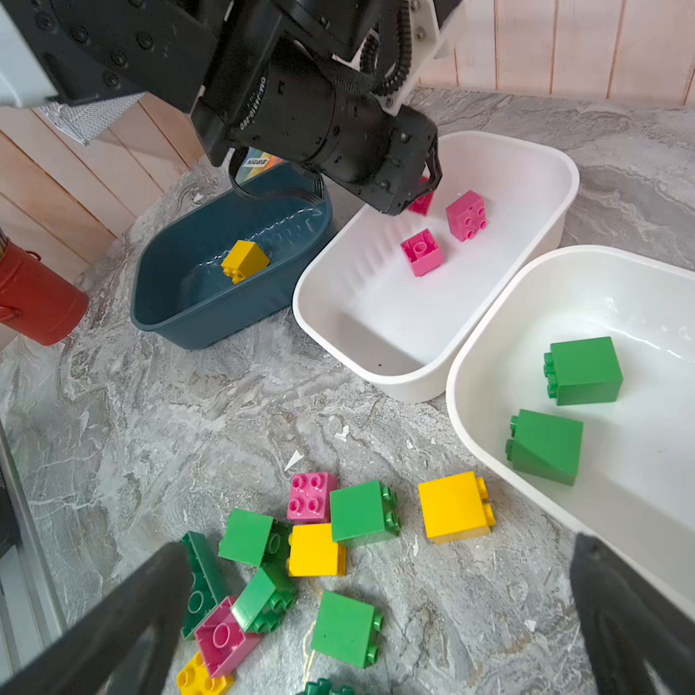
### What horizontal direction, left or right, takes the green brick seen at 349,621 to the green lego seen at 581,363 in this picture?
right

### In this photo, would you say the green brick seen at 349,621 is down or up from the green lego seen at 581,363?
down

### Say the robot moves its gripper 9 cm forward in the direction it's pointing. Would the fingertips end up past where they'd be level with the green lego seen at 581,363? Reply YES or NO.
NO

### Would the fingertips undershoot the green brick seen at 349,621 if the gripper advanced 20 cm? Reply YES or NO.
NO

